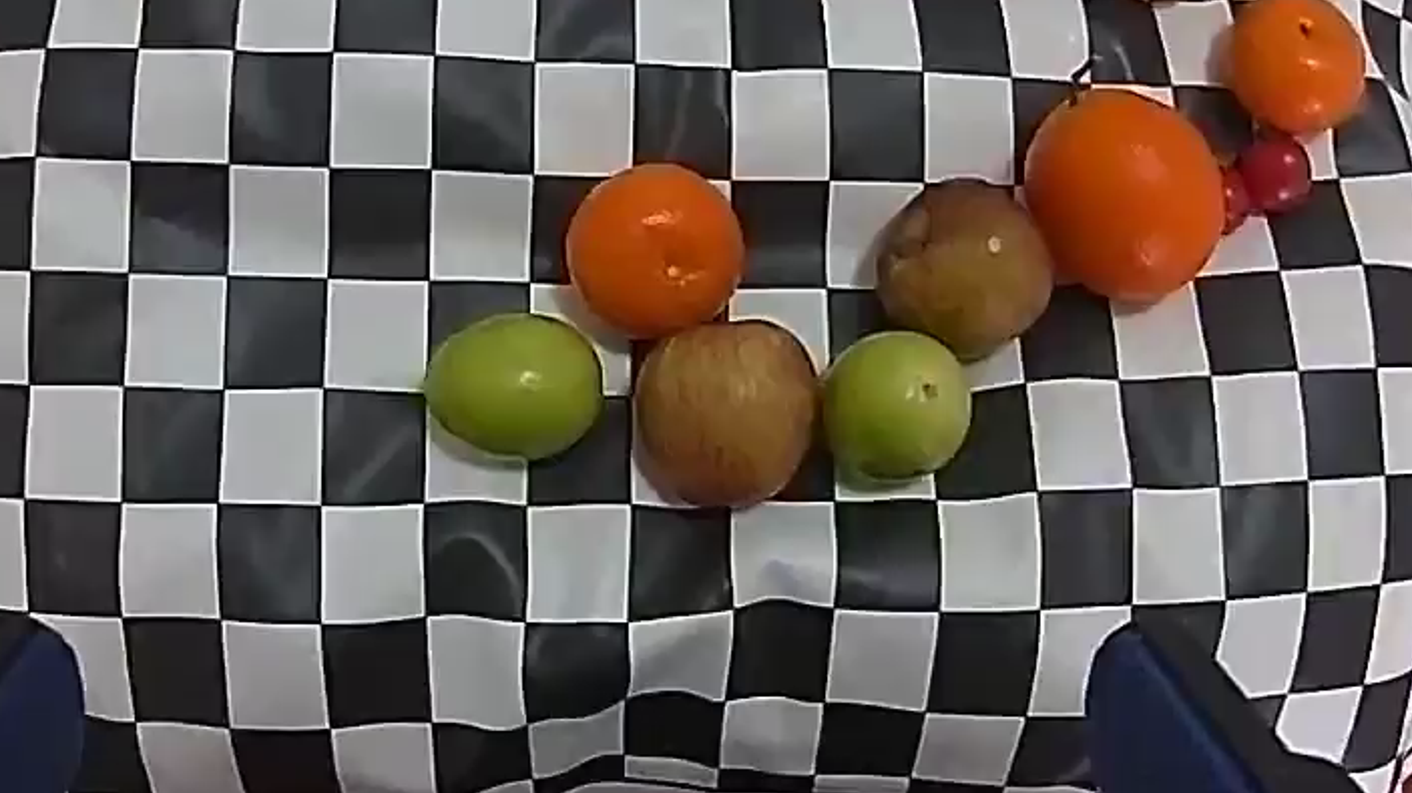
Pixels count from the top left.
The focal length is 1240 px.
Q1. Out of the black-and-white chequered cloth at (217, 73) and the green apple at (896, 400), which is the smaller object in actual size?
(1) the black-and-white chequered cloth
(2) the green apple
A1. (2) the green apple

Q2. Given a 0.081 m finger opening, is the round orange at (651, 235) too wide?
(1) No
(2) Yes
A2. (1) No

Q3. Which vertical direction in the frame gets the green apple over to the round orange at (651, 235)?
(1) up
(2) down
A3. (1) up

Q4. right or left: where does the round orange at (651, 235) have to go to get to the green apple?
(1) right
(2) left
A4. (1) right

